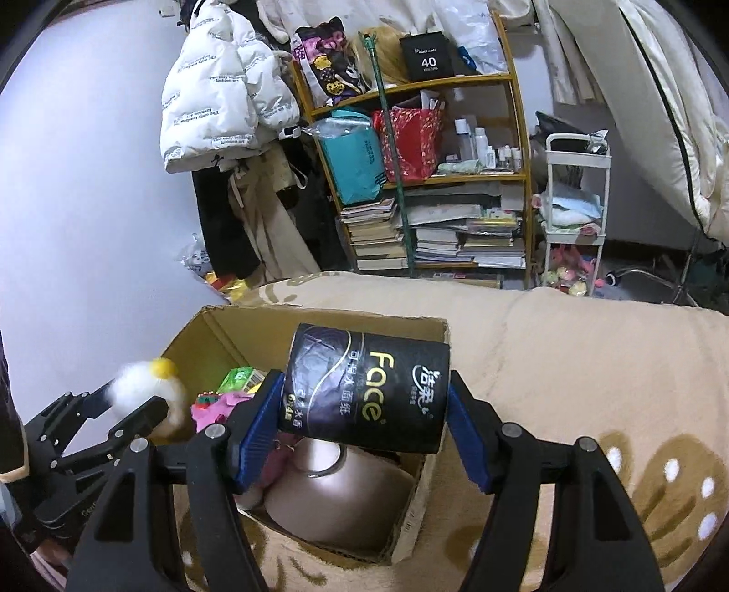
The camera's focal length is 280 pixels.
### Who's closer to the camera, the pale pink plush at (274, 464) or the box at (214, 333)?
the pale pink plush

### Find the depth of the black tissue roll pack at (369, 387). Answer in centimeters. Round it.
10cm

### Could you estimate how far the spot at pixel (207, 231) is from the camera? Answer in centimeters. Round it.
91cm

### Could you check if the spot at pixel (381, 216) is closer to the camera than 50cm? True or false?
false

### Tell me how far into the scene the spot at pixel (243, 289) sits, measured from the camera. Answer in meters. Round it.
1.08m

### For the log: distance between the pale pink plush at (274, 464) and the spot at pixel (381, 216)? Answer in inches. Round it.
37in

